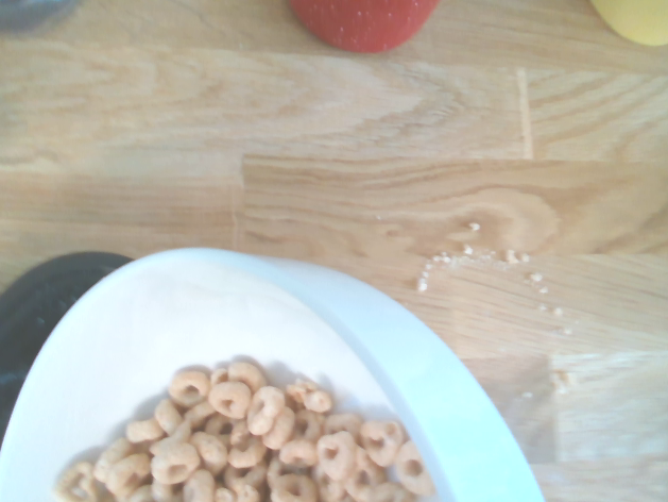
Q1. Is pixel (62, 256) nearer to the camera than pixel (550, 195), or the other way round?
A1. Closer: pixel (62, 256)

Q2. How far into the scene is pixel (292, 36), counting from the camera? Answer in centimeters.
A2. It's 32 centimeters away.

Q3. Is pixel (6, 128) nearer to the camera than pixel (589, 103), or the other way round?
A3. Pretty sure it's pixel (6, 128).

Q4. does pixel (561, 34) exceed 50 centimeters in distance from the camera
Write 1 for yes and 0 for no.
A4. 0

